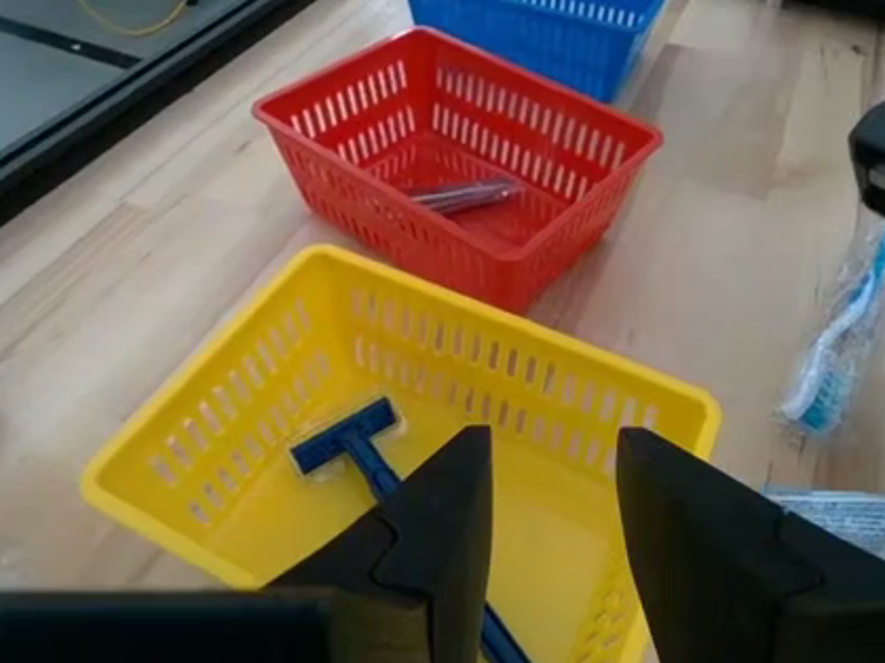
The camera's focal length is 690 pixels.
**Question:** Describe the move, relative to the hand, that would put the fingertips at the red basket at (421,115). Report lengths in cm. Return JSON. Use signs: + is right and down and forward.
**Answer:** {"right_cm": -5.3, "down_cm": -4.6, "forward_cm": 30.3}

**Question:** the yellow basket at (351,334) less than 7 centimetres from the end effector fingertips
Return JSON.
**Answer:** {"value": false}

